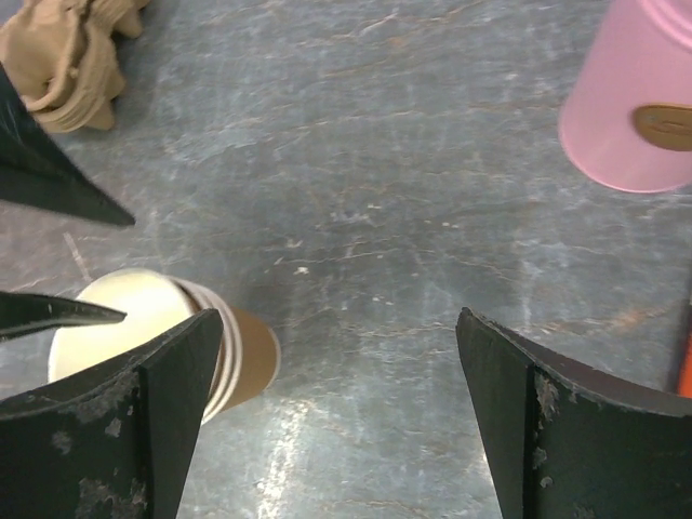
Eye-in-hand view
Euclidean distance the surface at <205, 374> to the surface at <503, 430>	0.09 m
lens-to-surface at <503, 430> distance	0.11 m
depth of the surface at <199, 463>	0.33 m
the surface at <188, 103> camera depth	0.41 m
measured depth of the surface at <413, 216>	0.33 m
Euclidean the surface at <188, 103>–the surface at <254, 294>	0.21 m
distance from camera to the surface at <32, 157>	0.16 m
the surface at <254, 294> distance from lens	0.35 m
